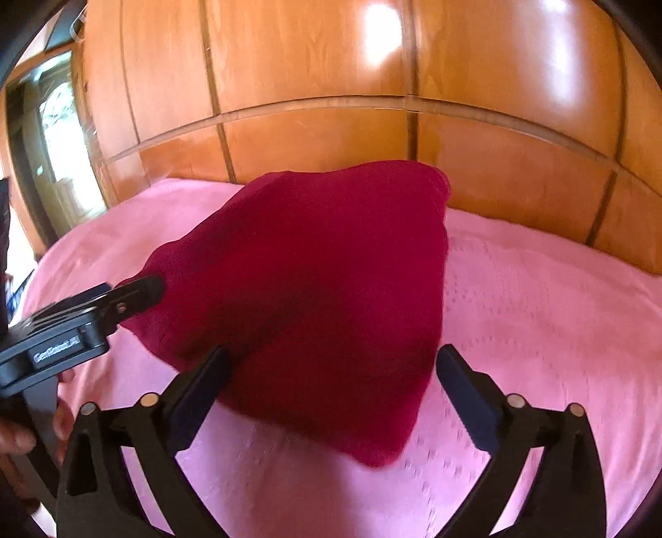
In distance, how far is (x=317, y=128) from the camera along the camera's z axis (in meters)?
0.383

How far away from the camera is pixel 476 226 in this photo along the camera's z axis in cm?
30.1

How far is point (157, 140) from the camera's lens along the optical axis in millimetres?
506

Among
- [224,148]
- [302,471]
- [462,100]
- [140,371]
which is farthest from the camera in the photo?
[224,148]

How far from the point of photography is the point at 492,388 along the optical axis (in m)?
0.069

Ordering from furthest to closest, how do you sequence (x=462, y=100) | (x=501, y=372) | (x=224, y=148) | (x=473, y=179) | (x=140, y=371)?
(x=224, y=148) → (x=473, y=179) → (x=462, y=100) → (x=140, y=371) → (x=501, y=372)

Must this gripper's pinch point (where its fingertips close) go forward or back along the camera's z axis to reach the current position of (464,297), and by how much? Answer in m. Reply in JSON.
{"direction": "forward", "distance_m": 0.061}

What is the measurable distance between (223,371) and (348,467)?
0.080m

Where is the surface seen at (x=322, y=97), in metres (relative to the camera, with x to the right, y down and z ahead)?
(-0.010, -0.288, 0.344)

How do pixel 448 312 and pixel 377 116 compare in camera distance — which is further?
pixel 377 116

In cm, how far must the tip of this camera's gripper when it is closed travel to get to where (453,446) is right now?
9.4

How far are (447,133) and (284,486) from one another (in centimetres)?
43.3

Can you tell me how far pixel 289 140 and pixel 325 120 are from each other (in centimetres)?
8.2

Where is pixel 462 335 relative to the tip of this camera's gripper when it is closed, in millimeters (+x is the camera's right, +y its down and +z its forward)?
(96, 8, 33)

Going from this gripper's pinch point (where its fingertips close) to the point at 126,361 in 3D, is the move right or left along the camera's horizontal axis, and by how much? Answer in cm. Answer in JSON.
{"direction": "left", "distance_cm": 18.1}

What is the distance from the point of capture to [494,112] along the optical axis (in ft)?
0.831

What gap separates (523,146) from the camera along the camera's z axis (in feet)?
0.855

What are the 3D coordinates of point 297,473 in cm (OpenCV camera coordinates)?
(-1.6, 10.4, 10.2)

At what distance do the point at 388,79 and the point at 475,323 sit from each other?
1.143ft

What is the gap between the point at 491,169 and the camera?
30.9 centimetres

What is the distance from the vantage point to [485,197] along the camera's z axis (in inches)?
13.43

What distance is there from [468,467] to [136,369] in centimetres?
25.0

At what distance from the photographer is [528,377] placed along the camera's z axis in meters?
0.125

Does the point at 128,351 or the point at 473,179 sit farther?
the point at 473,179

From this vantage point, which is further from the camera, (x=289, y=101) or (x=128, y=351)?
(x=289, y=101)

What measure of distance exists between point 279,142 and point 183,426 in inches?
18.45

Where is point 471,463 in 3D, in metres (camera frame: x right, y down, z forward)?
(0.079, 0.104, 0.094)
